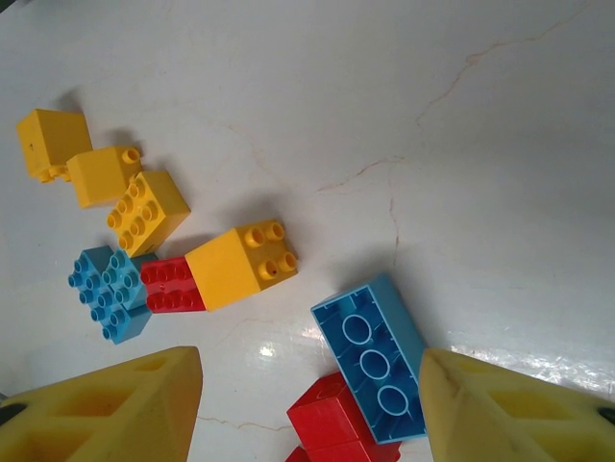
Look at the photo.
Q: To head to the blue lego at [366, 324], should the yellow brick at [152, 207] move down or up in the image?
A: down
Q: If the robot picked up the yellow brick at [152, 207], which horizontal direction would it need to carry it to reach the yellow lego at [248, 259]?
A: right
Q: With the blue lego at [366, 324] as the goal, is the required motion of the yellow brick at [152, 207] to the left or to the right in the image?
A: right
